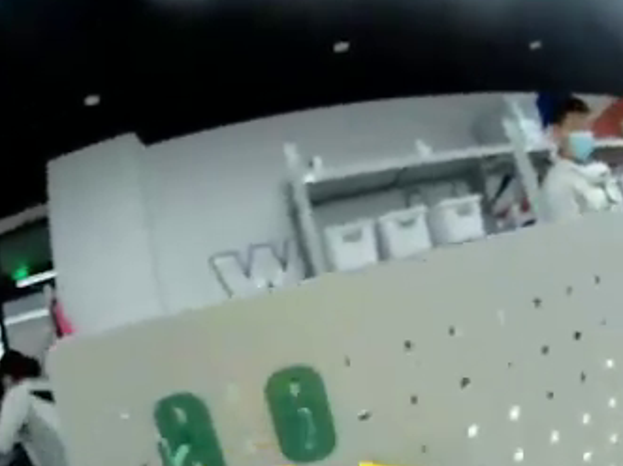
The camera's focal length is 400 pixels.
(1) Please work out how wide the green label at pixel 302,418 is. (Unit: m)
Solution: around 0.024 m
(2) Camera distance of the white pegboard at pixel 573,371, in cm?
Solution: around 18.5 cm
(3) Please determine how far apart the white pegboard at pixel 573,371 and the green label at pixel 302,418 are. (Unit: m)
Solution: around 0.150 m
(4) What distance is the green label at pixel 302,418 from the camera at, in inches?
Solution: around 6.5 in
